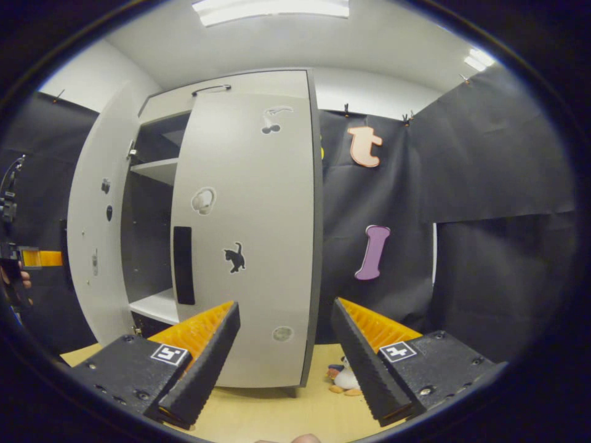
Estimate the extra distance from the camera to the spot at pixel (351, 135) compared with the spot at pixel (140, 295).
55.3 cm.
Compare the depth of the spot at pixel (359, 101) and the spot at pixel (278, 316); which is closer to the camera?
The spot at pixel (278, 316).
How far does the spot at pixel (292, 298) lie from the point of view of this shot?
34.0 cm.
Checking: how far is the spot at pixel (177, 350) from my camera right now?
6.0 cm.
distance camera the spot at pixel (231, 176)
34.7 cm.
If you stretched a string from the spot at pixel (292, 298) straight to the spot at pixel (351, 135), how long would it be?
99.5 cm.
